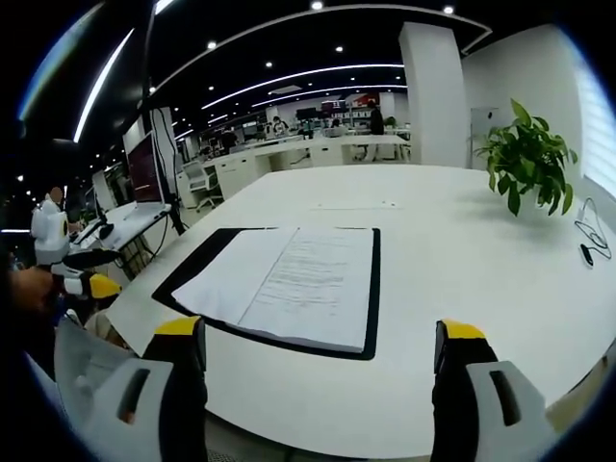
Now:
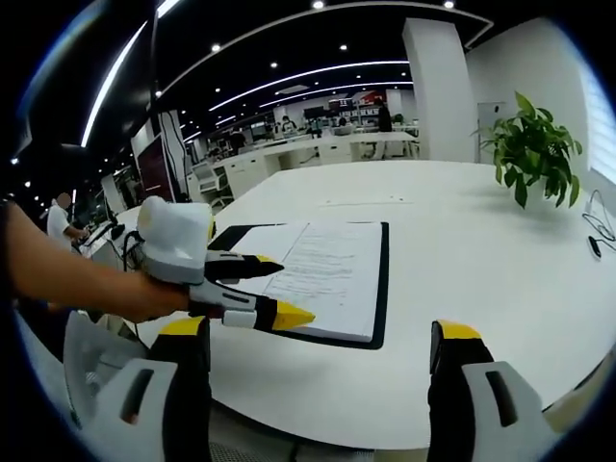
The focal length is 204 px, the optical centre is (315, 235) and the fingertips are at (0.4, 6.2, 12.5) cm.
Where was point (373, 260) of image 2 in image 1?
[365, 267]
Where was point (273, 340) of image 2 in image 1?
[263, 349]
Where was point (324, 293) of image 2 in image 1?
[315, 302]
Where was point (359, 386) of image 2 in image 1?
[352, 397]
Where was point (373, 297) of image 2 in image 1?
[365, 307]
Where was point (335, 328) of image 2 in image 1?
[326, 339]
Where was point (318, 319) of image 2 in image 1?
[308, 329]
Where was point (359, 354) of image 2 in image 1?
[351, 365]
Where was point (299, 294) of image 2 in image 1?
[290, 302]
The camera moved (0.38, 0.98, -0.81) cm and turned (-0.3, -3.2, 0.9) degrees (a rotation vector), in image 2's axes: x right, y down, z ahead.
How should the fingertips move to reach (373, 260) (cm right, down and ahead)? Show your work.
In image 1: (365, 267)
Lens distortion: small
With the camera's turn undone = (365, 267) rotated by (0.3, 3.2, -0.9) degrees = (378, 266)
Parallax in y = 266 - 260 = 6 px, too small to triangulate
Estimated depth: about 34.9 cm
Right of the camera: about 10.3 cm
Down from the camera: about 4.3 cm
From the fingertips = (right, down, depth) - fingertips = (10.3, 4.3, 34.9) - (0.4, 6.2, 12.5) = (9.9, -1.9, 22.4) cm
Would the fingertips close on that exact spot? no
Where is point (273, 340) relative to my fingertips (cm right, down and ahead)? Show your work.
In image 1: (263, 349)
Lens distortion: too large to triangulate
Estimated depth: about 25.5 cm
Right of the camera: about -5.9 cm
Down from the camera: about 14.7 cm
From the fingertips = (right, down, depth) - fingertips = (-5.9, 14.7, 25.5) - (0.4, 6.2, 12.5) = (-6.3, 8.5, 13.0) cm
Would the fingertips close on that exact spot? no
